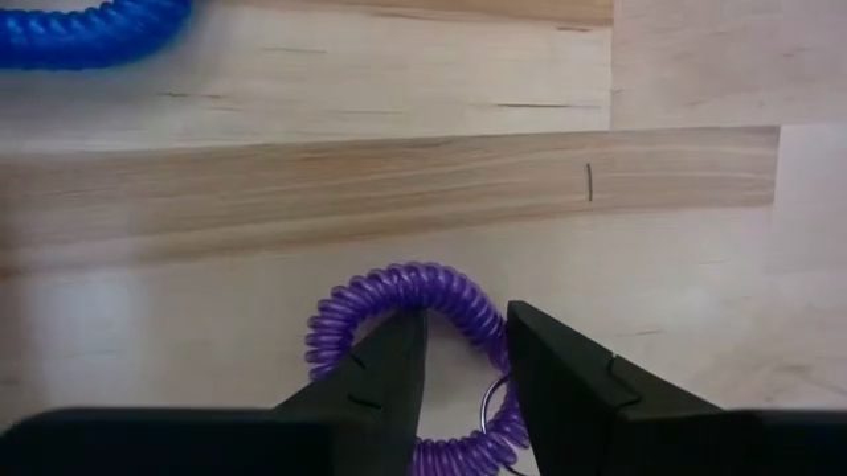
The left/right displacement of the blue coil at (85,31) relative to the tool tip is 7.4cm left.
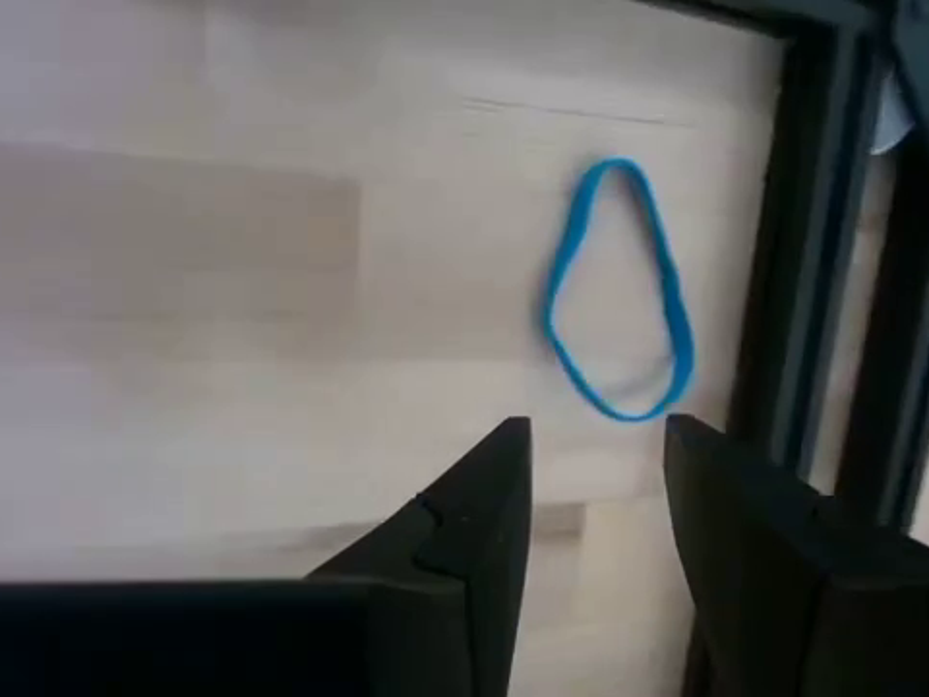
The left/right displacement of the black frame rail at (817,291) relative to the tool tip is 6.8cm right.
